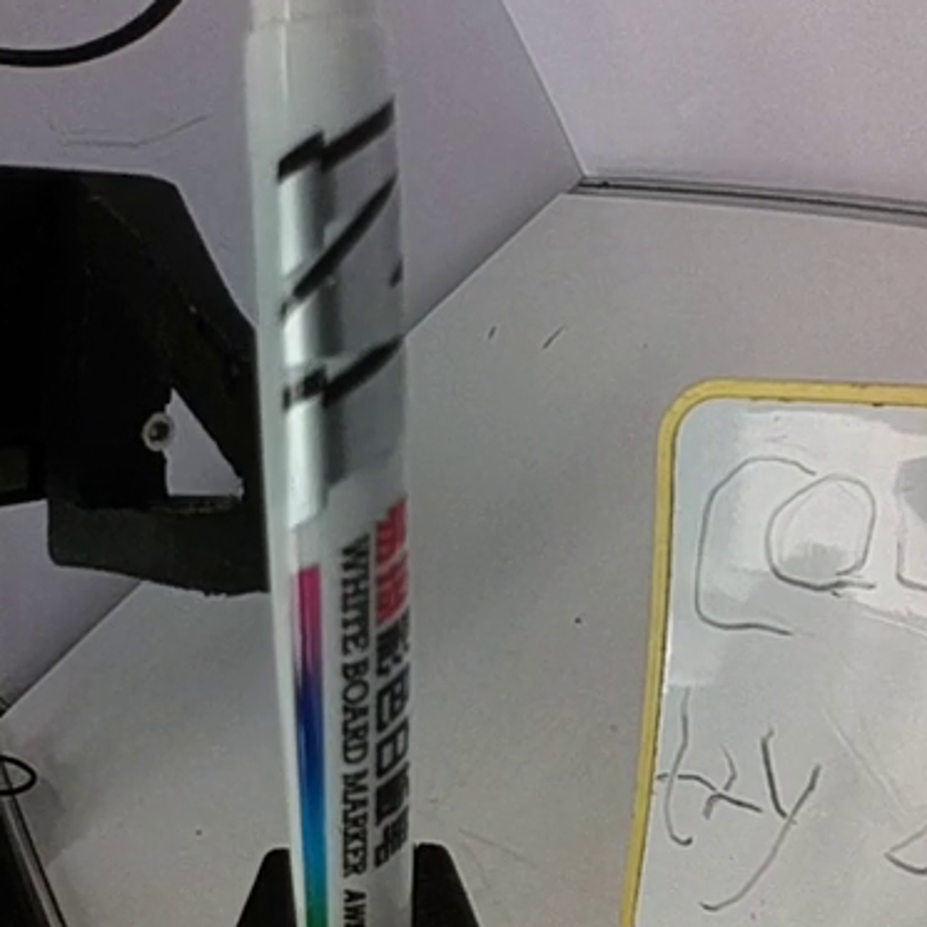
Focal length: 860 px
Q1. Does aligning the hand with the whiteboard near (908, 791) involve moving right? Return JSON.
A1. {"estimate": true}

Q2. Vertical offset of the white marker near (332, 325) w.r.t. gripper axis, gripper frame. (in cm) Return JSON. Count up as positive.
A2. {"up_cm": 7}

Q3. Tell me whether the jaws would still fall short of the whiteboard near (908, 791) once pushed 3.9 centimetres along their axis. Return JSON.
A3. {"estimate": true}

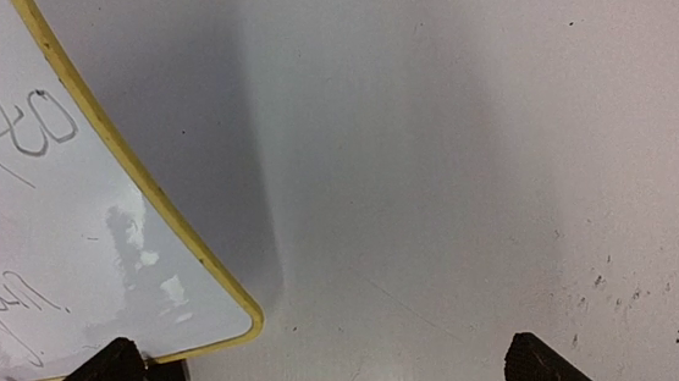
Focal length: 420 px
Q4. Does aligning the hand with the whiteboard near (68, 252) involve moving right? Return JSON.
A4. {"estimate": false}

Q5. Tell me whether the jaws would still fall short of the whiteboard near (68, 252) once pushed 3.6 centimetres along their axis. Return JSON.
A5. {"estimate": true}

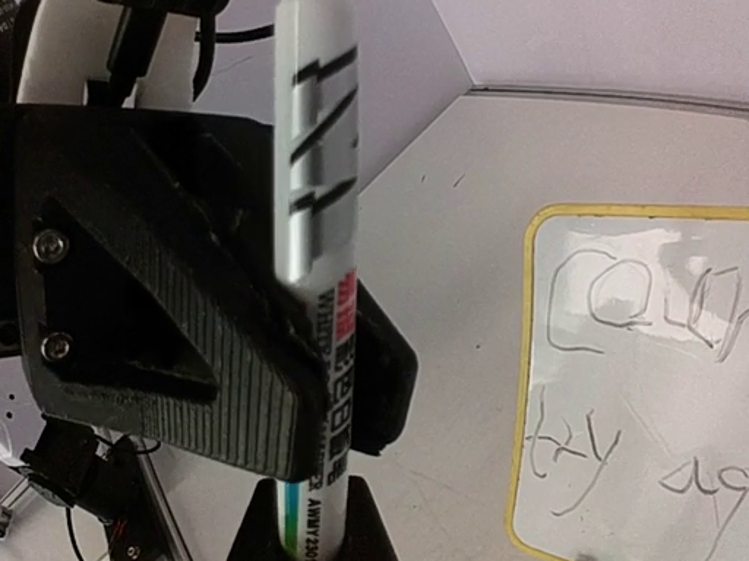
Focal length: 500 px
Q6. Does aligning the hand with the whiteboard near (654, 463) involve moving right? Return JSON.
A6. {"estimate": true}

Q7. Tell me whether the jaws would still fall short of the whiteboard near (654, 463) once pushed 10 centimetres along their axis. Return JSON.
A7. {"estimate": false}

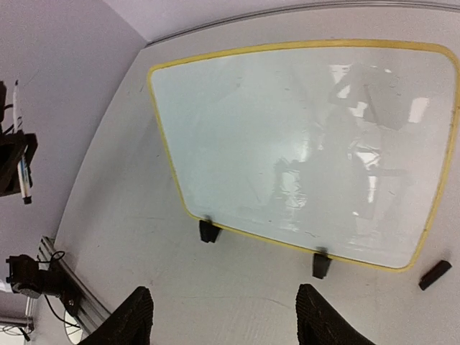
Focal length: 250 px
Q8. Does aligning the hand with the marker involve moving right? Return JSON.
A8. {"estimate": false}

Q9. Tell me whether the jaws would still fall short of the marker once pushed 20 centimetres along their axis. Return JSON.
A9. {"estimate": false}

